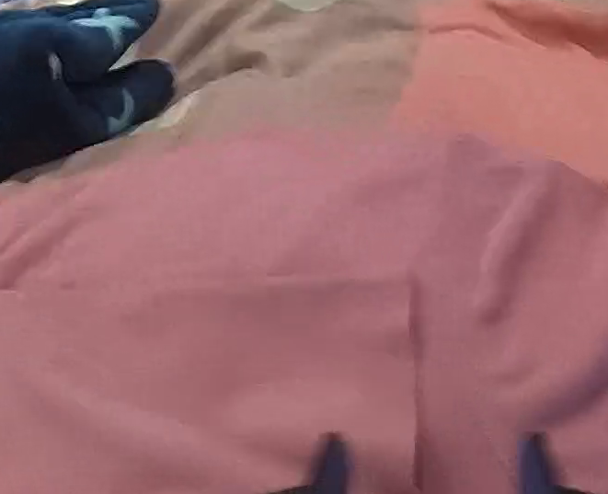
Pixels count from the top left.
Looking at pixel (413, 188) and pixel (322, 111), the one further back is pixel (322, 111).
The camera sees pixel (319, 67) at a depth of 39.2 cm.
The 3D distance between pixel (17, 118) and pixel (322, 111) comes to 16.5 cm.
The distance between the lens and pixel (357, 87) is 34.8 cm.
